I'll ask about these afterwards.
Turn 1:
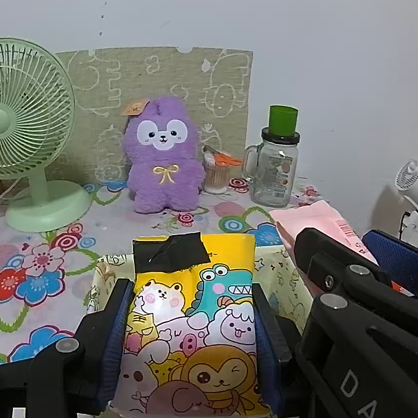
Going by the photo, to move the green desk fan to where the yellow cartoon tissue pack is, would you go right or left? right
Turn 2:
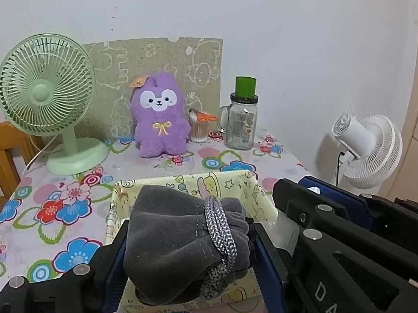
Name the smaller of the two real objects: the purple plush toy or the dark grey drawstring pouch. the dark grey drawstring pouch
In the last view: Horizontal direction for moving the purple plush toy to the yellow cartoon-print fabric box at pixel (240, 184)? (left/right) right
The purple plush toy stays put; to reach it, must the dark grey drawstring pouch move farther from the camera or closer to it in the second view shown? farther
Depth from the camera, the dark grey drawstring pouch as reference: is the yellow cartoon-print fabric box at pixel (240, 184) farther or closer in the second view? farther
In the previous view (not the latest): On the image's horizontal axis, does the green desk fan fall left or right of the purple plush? left
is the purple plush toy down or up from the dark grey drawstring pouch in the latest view up
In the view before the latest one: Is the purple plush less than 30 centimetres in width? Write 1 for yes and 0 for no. 1
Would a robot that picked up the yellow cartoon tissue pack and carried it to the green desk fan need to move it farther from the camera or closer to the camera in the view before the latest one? farther
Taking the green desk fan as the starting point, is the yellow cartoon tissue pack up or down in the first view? down
